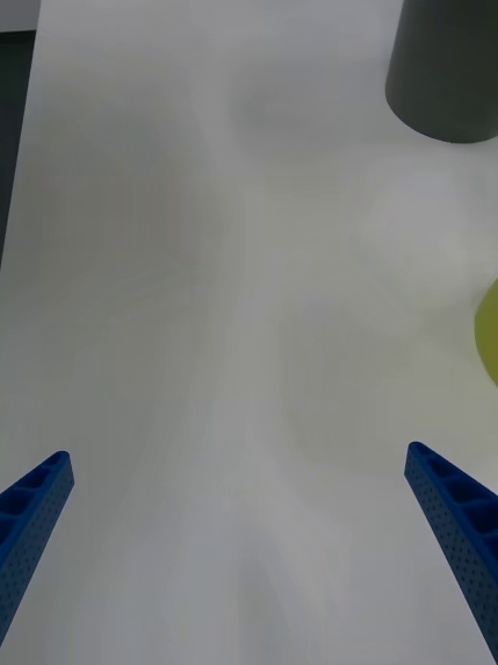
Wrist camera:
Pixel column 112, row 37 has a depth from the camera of 55.4 centimetres.
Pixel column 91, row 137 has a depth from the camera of 47.8 centimetres.
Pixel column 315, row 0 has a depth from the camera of 61.0 centimetres.
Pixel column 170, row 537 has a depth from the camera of 32.1 centimetres.
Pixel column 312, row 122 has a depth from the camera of 51.7 centimetres.
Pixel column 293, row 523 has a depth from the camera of 33.5 centimetres.
